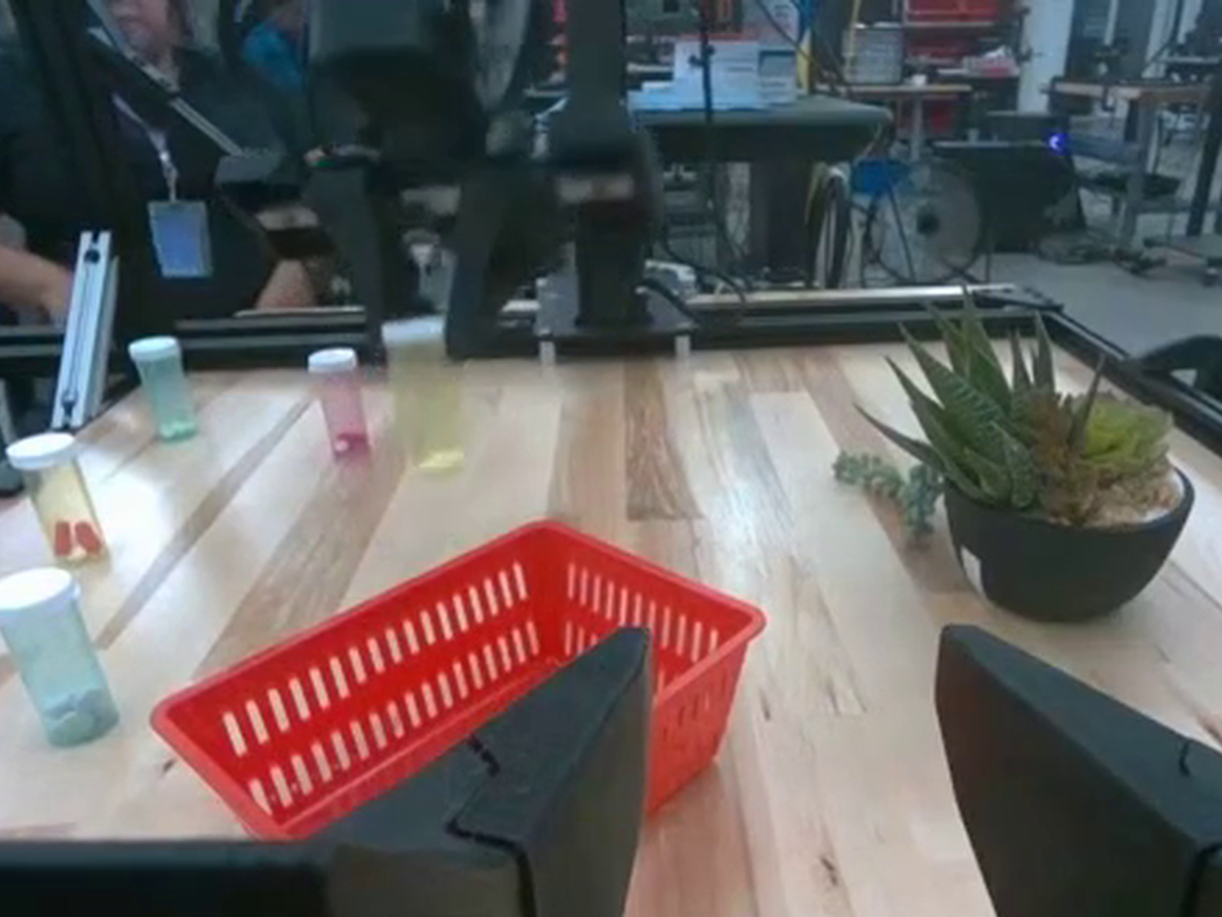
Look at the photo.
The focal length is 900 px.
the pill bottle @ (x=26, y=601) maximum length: 66 mm
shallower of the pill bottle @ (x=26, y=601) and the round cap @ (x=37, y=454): The pill bottle
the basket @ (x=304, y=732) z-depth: 290 mm
